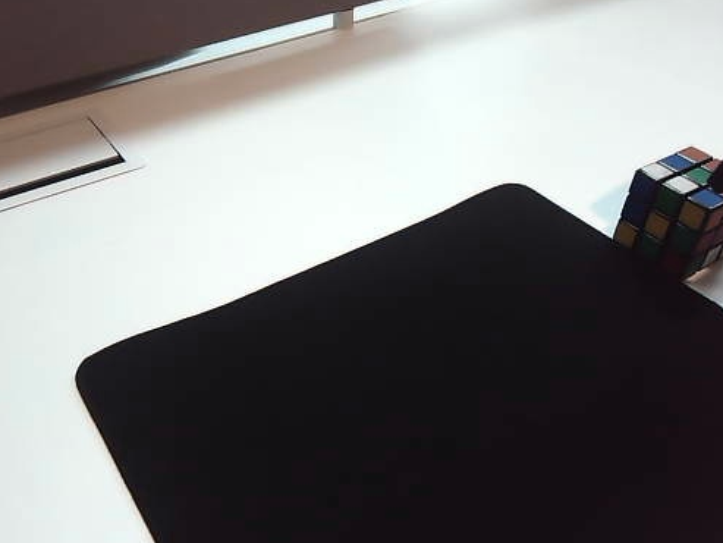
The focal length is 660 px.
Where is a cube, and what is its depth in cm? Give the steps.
Position in the image: (682, 225)
Endpoints: (656, 262), (712, 159)
Size in pixels = √((712 − 656)² + (262 − 159)²) = 117 px
Actual size ≈ 7.7 cm
Distance from the camera = focal length × actual size ÷ size in pixels = 660 × 7.7 ÷ 117 = 43.4 cm
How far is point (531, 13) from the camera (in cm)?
80.6
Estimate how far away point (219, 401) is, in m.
0.38
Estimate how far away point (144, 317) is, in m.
0.44
